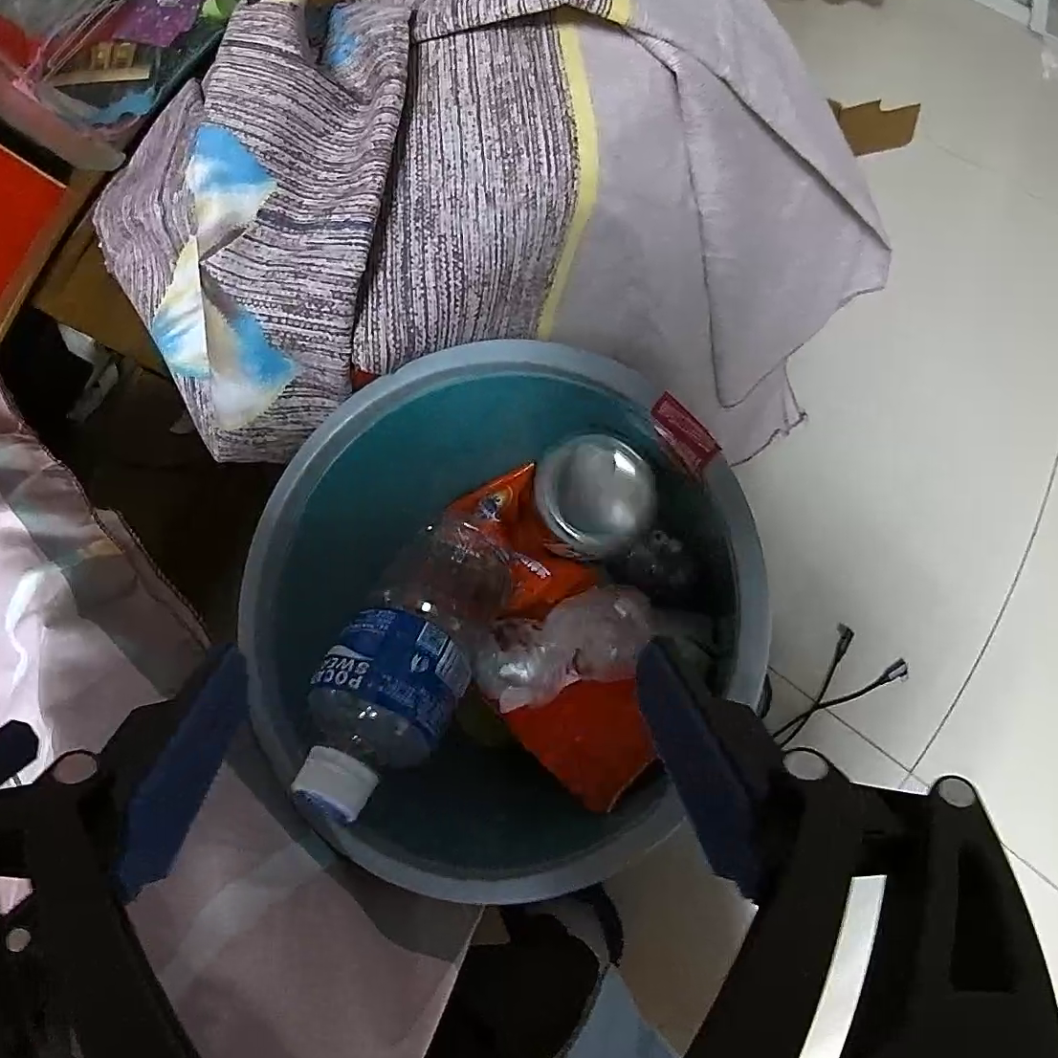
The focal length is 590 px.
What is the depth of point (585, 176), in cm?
23.8
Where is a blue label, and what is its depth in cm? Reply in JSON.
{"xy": [390, 657], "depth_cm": 23.6}
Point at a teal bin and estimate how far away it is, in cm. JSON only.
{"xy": [470, 826], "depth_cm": 24.1}
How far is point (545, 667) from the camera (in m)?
0.271
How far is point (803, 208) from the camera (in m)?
0.335
